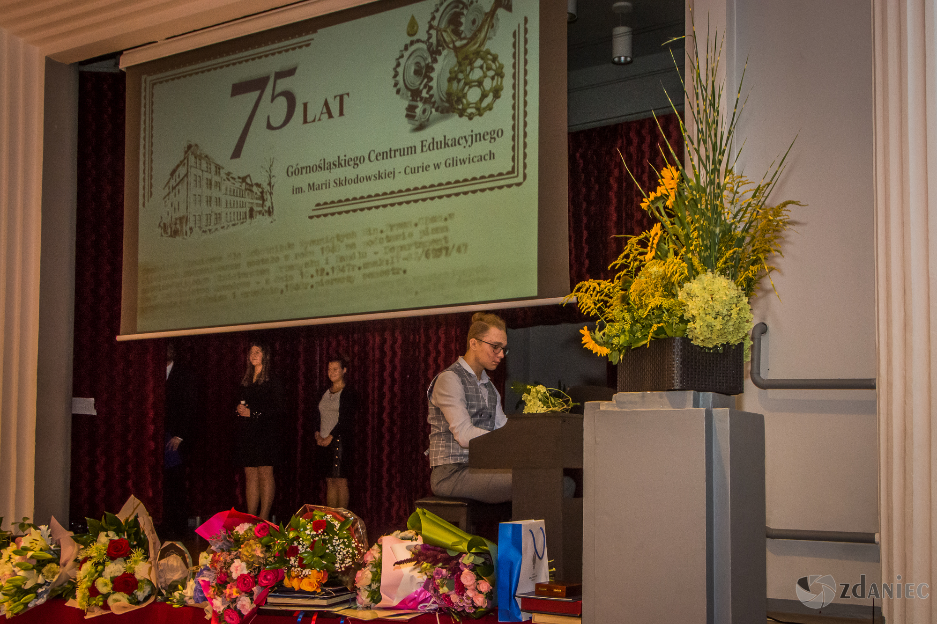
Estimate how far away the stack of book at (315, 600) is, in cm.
241.8
